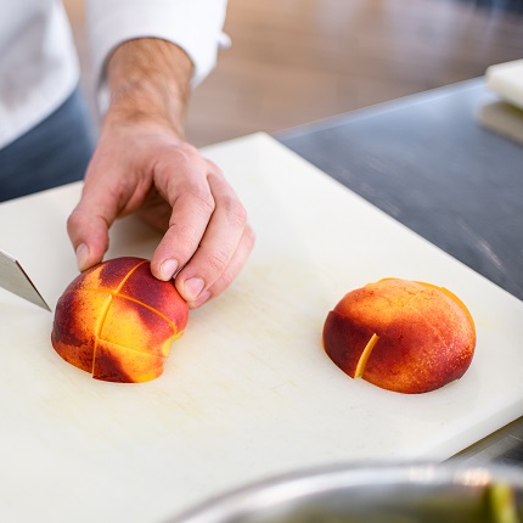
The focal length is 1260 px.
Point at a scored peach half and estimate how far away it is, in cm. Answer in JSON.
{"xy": [400, 336], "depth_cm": 61.6}
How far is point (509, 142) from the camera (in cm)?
85.5
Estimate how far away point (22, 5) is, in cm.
83.1
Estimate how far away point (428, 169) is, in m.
0.82
